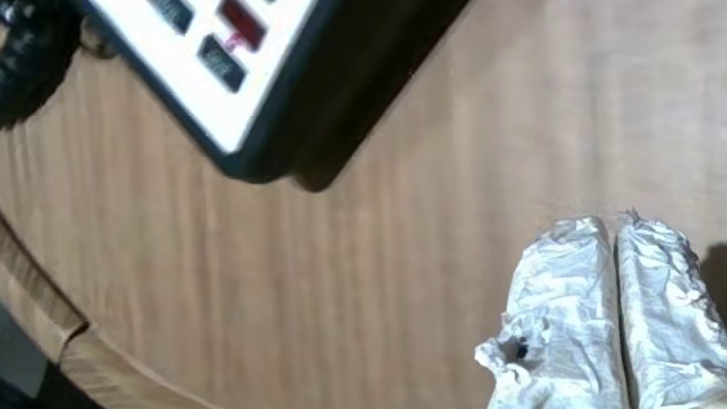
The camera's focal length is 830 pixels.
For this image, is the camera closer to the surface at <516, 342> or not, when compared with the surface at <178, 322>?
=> yes
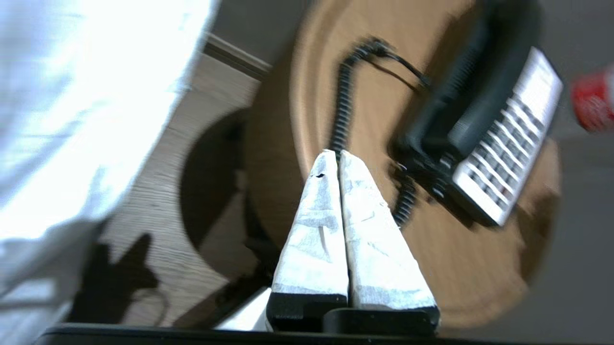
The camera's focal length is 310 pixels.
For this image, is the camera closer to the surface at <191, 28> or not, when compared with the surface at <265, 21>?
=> yes
